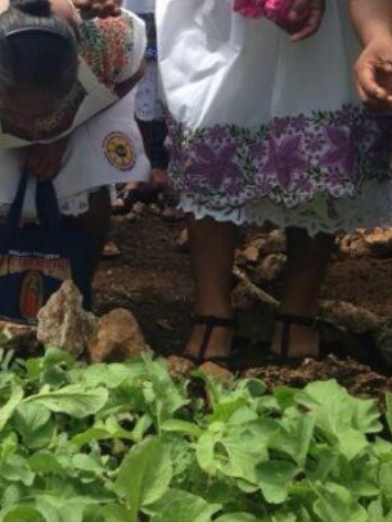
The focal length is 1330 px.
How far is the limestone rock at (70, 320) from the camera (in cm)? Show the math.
Edge pixels: (69, 280), (69, 355)
True size ≈ 17.5 cm
Size in the image = 355 - 280 = 75 px
Depth = focal length · true size / size in the image = 1330 · 17.5 / 75 = 310.3 cm
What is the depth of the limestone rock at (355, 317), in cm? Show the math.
Edge pixels: (320, 306), (380, 327)
True size ≈ 16.8 cm
Size in the image = √((380 - 320)² + (327 - 306)²) = 64 px
Depth = focal length · true size / size in the image = 1330 · 16.8 / 64 = 349.1 cm
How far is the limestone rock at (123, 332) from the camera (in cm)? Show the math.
Edge pixels: (89, 348), (149, 348)
True size ≈ 13.9 cm
Size in the image = 149 - 89 = 60 px
Depth = focal length · true size / size in the image = 1330 · 13.9 / 60 = 308.1 cm
